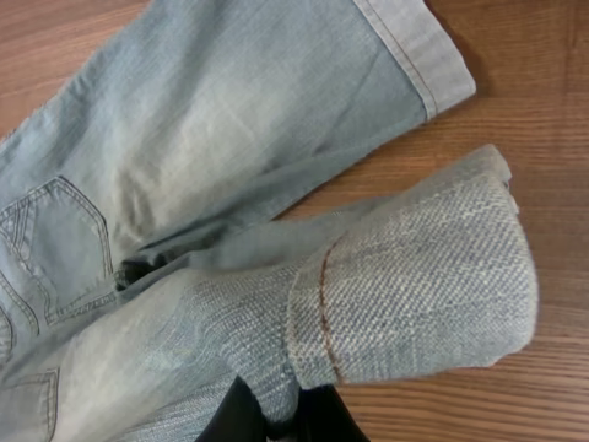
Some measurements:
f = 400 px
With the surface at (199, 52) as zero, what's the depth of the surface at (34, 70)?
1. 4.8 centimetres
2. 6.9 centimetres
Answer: 1
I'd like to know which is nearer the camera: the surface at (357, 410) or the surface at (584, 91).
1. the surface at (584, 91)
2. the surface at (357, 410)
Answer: 1
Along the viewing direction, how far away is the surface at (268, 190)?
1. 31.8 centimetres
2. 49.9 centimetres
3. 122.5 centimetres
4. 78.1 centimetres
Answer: 1
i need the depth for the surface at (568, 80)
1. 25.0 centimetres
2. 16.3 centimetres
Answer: 1
